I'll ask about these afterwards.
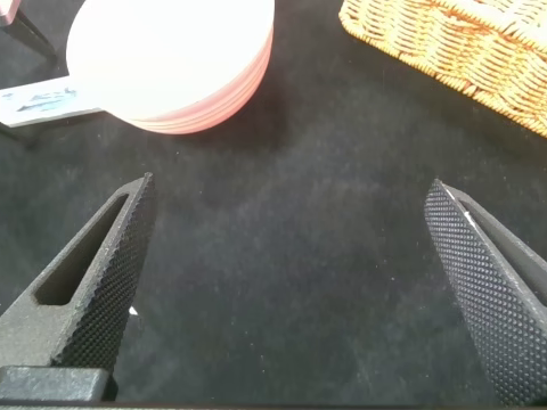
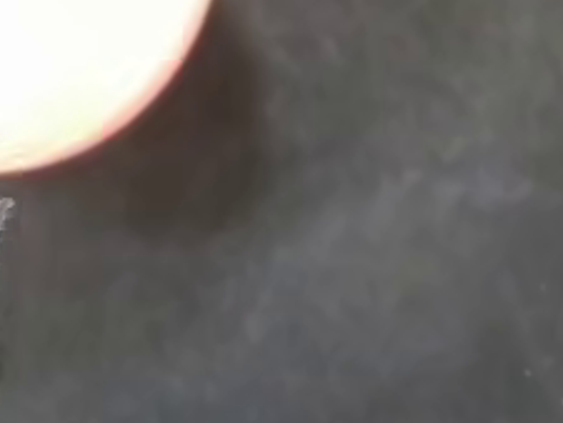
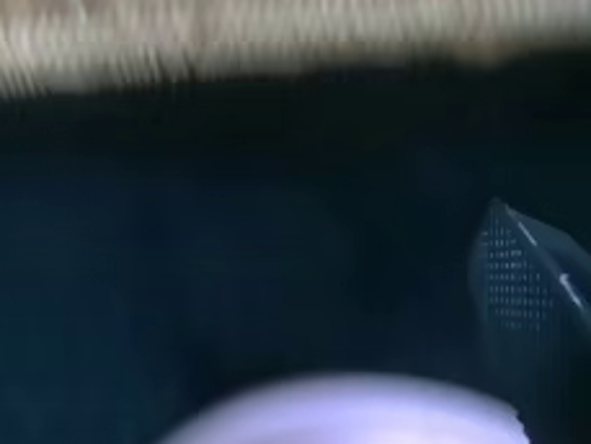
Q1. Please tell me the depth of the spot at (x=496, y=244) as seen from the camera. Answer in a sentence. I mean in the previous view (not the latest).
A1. The spot at (x=496, y=244) appears at a camera distance of 0.241 m.

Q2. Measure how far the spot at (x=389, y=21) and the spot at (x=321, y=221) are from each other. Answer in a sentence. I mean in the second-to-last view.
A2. The actual distance between the spot at (x=389, y=21) and the spot at (x=321, y=221) is close to 0.073 m.

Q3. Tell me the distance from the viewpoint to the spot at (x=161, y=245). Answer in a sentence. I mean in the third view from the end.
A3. Measured from the camera, the spot at (x=161, y=245) is 0.272 m away.

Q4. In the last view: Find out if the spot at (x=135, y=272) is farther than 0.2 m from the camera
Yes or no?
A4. yes

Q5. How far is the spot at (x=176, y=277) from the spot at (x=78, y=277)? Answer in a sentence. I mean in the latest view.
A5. Taking depth into account, the spot at (x=176, y=277) and the spot at (x=78, y=277) are 0.030 m apart.

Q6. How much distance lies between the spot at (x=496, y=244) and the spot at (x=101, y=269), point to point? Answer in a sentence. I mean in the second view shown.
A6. Between the spot at (x=496, y=244) and the spot at (x=101, y=269), the distance is 0.123 m.

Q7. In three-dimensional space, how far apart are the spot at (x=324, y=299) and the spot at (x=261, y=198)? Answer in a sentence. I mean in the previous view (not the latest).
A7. Going straight from the spot at (x=324, y=299) to the spot at (x=261, y=198) covers 0.039 m.

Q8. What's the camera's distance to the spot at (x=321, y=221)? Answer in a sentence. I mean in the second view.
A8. The estimated depth of the spot at (x=321, y=221) from the camera is 0.253 m.

